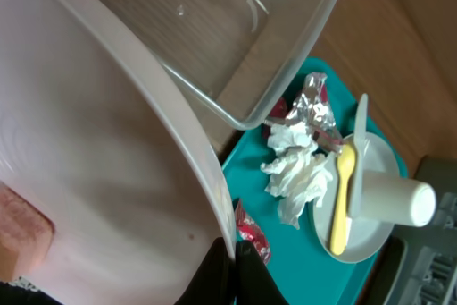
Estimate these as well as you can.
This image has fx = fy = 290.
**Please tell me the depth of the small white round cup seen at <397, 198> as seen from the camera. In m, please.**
0.376 m

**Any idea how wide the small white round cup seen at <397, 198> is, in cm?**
6.2 cm

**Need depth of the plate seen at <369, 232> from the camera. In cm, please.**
44.5 cm

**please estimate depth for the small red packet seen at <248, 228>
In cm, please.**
33.4 cm

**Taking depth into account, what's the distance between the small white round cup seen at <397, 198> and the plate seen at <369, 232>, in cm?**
9.5 cm

